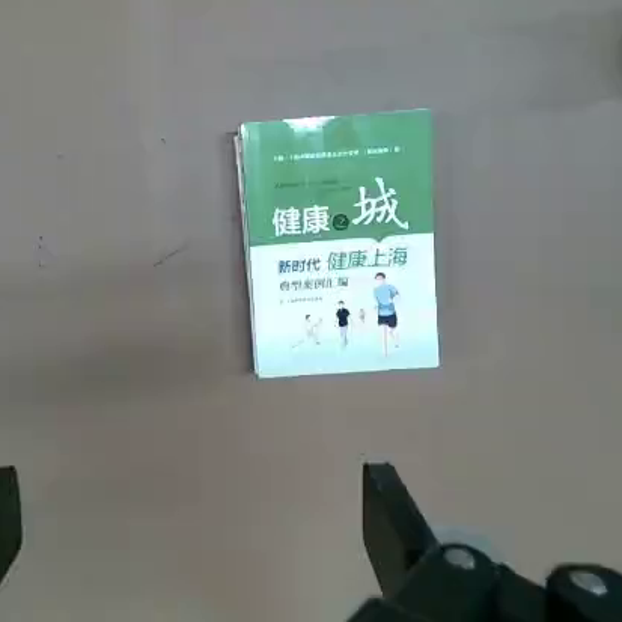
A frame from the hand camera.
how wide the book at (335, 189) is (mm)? 174
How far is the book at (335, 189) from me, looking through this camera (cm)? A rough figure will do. 53
